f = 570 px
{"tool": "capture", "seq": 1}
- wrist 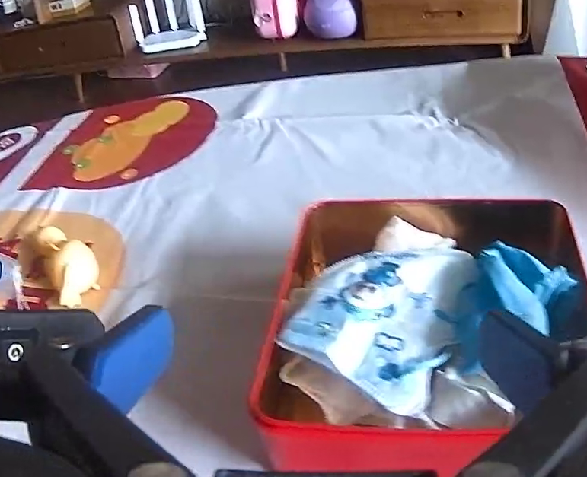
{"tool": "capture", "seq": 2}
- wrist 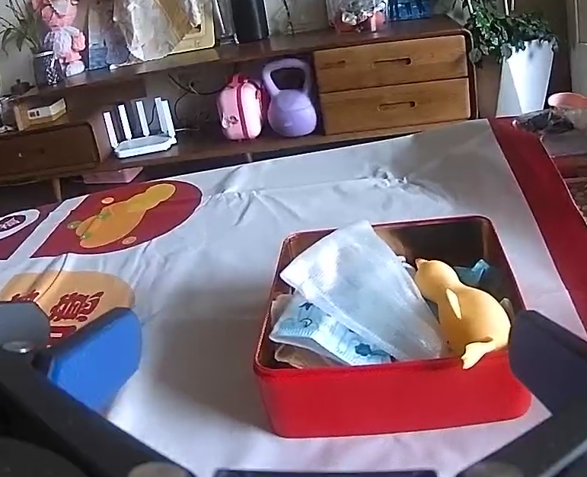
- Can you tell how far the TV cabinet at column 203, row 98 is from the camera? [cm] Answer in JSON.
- {"answer_cm": 217.9}
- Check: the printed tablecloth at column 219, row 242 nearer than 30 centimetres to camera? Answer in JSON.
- {"answer": false}
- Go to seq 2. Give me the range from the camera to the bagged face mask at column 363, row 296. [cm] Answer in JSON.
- {"answer_cm": 38.2}
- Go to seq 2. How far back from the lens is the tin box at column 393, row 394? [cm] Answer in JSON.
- {"answer_cm": 34.0}
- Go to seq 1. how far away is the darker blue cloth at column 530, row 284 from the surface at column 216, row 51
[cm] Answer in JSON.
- {"answer_cm": 170.3}
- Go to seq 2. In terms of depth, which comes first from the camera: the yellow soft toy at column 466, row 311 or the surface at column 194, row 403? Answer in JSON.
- {"answer": "yellow soft toy at column 466, row 311"}
